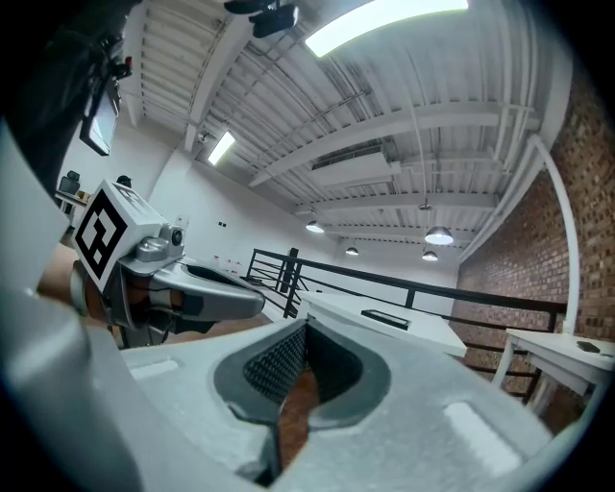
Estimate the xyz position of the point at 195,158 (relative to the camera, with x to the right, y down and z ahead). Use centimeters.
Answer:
(-281.6, -217.3, 272.0)

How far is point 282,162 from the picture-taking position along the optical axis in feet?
8.962

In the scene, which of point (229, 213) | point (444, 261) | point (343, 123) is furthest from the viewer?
point (444, 261)

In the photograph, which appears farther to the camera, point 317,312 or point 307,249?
point 307,249

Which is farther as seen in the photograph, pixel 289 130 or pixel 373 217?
pixel 373 217

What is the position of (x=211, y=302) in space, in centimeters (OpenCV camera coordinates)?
(-8.2, 4.7, 10.4)

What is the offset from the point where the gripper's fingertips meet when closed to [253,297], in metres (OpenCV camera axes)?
(-0.048, -0.003, 0.025)

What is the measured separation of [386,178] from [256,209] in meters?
3.439

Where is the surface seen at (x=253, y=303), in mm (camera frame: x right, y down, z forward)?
(-54, 55, 129)

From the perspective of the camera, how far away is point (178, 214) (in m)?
2.686

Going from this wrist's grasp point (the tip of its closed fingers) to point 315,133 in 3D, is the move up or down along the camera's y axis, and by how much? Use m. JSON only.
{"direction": "up", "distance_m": 1.945}

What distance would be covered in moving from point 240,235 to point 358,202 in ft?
10.746

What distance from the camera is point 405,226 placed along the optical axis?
4.259 meters

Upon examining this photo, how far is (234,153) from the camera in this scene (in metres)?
2.912

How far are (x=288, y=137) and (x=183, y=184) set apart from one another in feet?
8.910

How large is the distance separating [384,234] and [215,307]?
5283mm

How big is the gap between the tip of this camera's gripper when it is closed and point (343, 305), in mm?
519

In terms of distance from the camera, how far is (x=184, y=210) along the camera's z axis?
2767 mm

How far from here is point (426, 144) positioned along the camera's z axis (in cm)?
155.6

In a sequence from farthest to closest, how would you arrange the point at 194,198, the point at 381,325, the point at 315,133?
the point at 194,198, the point at 315,133, the point at 381,325

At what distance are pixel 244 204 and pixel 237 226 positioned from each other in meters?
0.654

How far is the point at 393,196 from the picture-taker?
9.726ft

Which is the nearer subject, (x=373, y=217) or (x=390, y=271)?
(x=373, y=217)

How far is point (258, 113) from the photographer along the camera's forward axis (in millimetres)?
1848

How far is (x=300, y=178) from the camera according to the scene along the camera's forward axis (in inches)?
137.18

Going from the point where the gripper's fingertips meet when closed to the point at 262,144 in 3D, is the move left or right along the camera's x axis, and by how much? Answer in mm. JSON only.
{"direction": "left", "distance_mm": 953}

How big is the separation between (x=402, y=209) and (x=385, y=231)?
4.203ft
